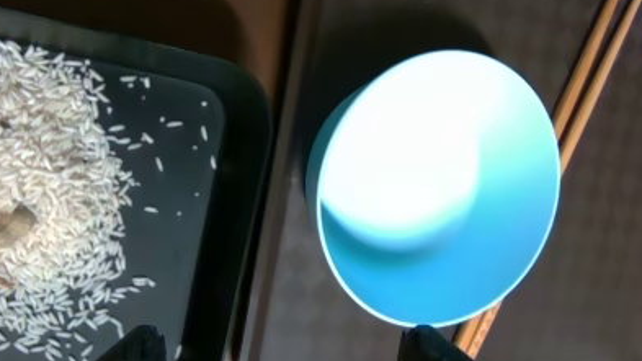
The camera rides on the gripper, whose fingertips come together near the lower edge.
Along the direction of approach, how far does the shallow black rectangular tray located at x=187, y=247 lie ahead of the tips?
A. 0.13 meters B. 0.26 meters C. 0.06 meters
A
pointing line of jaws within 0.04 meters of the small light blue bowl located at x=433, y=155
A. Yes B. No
B
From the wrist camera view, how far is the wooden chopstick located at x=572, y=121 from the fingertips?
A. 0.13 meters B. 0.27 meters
B
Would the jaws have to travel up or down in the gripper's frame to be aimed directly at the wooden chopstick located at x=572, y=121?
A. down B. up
A
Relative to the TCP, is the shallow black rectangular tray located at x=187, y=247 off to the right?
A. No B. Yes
A
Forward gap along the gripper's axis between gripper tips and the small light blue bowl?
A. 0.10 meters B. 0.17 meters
B
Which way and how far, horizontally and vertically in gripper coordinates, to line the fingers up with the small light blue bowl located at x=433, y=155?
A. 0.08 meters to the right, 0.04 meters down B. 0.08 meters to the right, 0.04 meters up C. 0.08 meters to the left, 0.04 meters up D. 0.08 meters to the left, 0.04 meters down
A
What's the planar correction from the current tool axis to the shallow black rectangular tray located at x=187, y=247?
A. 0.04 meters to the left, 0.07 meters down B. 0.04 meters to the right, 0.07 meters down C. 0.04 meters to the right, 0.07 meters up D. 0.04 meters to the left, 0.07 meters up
A
